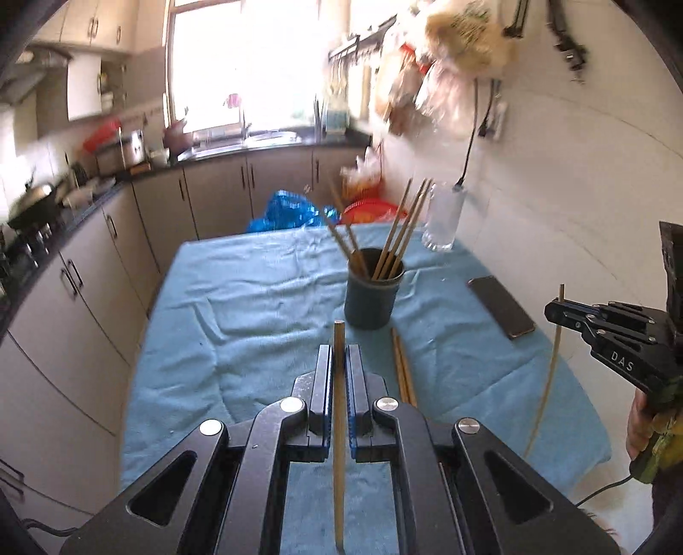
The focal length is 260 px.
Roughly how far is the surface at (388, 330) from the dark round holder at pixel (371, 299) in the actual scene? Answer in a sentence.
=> The surface at (388, 330) and the dark round holder at pixel (371, 299) are 77 mm apart.
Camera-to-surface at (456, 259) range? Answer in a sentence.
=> The range from the camera to the surface at (456, 259) is 571 mm.
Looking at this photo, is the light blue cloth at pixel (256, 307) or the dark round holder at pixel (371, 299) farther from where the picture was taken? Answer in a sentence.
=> Between the dark round holder at pixel (371, 299) and the light blue cloth at pixel (256, 307), the one that lies farther from the camera is the light blue cloth.
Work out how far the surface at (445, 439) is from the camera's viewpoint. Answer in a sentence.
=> The camera is separated from the surface at (445, 439) by 63 mm.
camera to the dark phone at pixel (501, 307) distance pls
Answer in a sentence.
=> The estimated depth of the dark phone at pixel (501, 307) from the camera is 441 mm.
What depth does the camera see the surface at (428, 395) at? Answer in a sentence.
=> The surface at (428, 395) appears at a camera distance of 313 mm.
